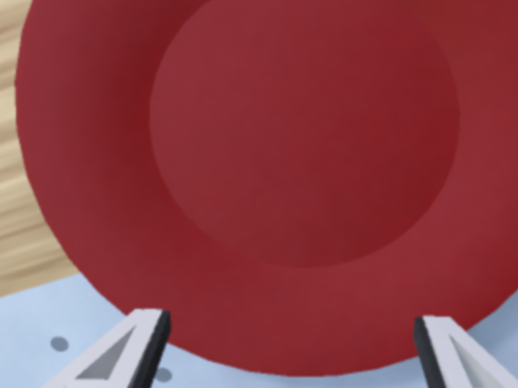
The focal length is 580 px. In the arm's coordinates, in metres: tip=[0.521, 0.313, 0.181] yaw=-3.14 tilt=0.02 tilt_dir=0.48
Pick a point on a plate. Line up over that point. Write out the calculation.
Plate: pixel (305, 93)
Spot straight below the gripper: (303, 138)
Gap right in the image ≈ 0.000 m
Gap up in the image ≈ 0.017 m
Image right, in the arm's axes = (cos(yaw), sin(yaw)) = (cos(-3.14), sin(-3.14)) = (-1.000, -0.002)
Image up, in the arm's axes = (-sin(yaw), cos(yaw)) = (0.002, -1.000)
Move = gap right × image right + gap up × image up = 0.000 × (-1.000, -0.002) + 0.017 × (0.002, -1.000) = (0.000, -0.017) m
New position = tip + move = (0.521, 0.313) + (0.000, -0.017) = (0.521, 0.296) m
Length of the move = √(0.000² + (-0.017)²) = 0.017 m
Lined up already (within 0.02 m)? 0.017 < 0.02, so yes
